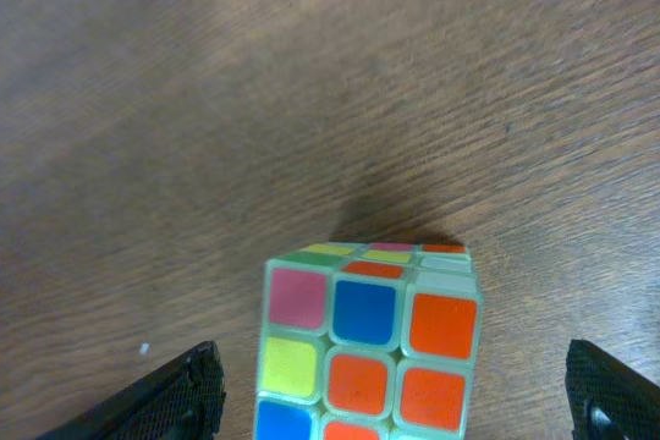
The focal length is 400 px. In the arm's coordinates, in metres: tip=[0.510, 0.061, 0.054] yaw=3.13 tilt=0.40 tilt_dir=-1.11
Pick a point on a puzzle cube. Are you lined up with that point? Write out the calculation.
Puzzle cube: pixel (369, 335)
Where the gripper would land: (386, 357)
Error right in the picture ≈ -0.004 m
Error up in the picture ≈ 0.005 m
Picture right, in the arm's axes = (cos(yaw), sin(yaw)) = (cos(3.13), sin(3.13)) = (-1.000, 0.012)
Picture up, in the arm's axes = (-sin(yaw), cos(yaw)) = (-0.012, -1.000)
Move = error right * picture right + error up * picture up = -0.004 * (-1.000, 0.012) + 0.005 * (-0.012, -1.000) = (0.004, -0.005) m
New position = tip + move = (0.510, 0.061) + (0.004, -0.005) = (0.514, 0.056) m
Distance to move = sqrt(0.004^2 + (-0.005)^2) = 0.006 m
Lined up (within 0.02 m)? 0.006 < 0.02, so yes
